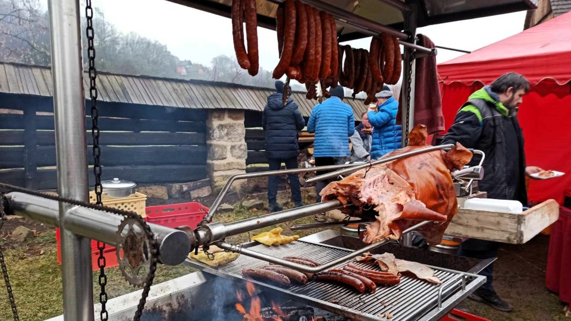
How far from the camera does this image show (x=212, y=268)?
8.98 ft

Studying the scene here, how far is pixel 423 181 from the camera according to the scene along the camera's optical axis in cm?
268

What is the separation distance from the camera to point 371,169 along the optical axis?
272 cm

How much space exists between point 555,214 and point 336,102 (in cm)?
476

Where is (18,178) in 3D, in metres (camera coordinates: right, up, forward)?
(-4.77, -0.32, 6.66)

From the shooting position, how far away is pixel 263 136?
9.80 meters

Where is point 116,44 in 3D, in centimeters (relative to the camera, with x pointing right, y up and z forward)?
(-468, 322, 1033)

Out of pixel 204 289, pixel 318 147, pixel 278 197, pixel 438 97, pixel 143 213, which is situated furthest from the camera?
pixel 278 197

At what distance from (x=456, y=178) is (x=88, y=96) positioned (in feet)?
21.2

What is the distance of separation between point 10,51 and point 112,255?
15.4 ft

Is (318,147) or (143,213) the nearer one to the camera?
(143,213)

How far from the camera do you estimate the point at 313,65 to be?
2584 mm

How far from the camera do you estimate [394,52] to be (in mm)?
3275

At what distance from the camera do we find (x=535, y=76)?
513 cm

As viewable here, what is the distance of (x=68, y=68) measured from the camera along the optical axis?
4.54ft

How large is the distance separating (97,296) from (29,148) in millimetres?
3993

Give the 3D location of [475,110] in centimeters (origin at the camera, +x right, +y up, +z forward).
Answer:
(208, 54, 410)

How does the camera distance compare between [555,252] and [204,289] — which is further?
[555,252]

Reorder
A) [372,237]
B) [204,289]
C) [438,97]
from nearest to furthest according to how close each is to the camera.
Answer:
1. [372,237]
2. [204,289]
3. [438,97]

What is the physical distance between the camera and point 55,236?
20.2 ft

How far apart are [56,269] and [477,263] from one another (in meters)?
4.90

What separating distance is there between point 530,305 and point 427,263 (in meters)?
2.39

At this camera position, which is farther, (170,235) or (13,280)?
(13,280)
